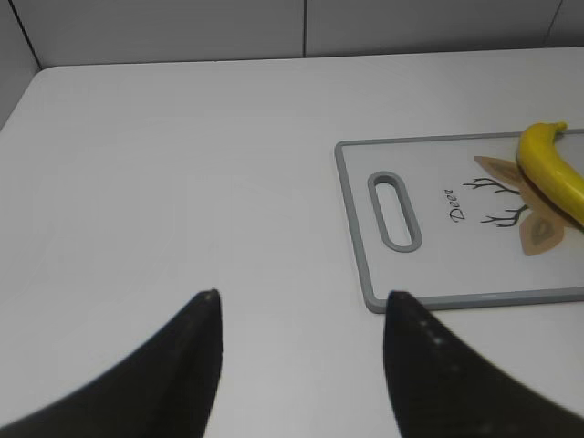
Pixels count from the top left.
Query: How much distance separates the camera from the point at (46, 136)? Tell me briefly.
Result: Around 22.2 in.
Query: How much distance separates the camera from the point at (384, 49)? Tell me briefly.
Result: Around 27.4 in.
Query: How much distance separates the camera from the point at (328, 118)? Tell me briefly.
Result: Around 23.1 in.
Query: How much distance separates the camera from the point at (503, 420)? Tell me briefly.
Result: Around 2.5 in.
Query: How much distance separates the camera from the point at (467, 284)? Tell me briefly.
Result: Around 16.2 in.
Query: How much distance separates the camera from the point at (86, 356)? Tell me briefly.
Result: Around 14.7 in.
